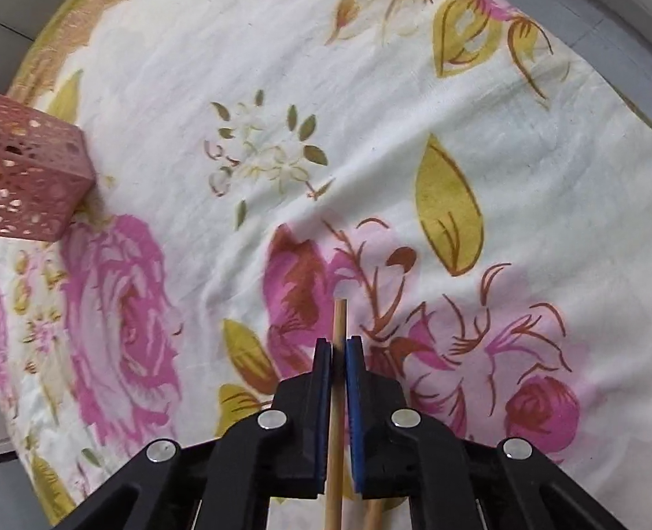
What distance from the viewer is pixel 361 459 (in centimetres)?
6.9

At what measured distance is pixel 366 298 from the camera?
0.444 feet

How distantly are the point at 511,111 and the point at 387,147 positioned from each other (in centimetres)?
5.3

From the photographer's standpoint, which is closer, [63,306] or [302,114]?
[302,114]

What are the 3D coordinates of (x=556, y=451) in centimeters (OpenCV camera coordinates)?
(8.8, 7.3, 10.3)

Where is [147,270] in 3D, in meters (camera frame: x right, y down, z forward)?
(-0.098, 0.003, 0.179)

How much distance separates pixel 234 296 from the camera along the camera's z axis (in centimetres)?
15.6

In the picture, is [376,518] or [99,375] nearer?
[376,518]

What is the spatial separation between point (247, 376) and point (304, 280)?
0.168ft

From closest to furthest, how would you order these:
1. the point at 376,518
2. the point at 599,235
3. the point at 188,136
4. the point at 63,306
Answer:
1. the point at 599,235
2. the point at 376,518
3. the point at 188,136
4. the point at 63,306

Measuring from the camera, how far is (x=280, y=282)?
0.15 meters

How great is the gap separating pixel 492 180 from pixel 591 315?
0.06m

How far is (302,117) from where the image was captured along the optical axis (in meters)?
0.15

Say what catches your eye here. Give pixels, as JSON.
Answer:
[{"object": "chopstick", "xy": [336, 401]}]

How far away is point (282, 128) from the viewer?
0.15m

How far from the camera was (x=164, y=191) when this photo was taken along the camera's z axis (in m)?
0.18

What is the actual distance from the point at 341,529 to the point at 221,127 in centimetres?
20.4

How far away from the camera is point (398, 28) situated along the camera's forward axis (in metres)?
0.14
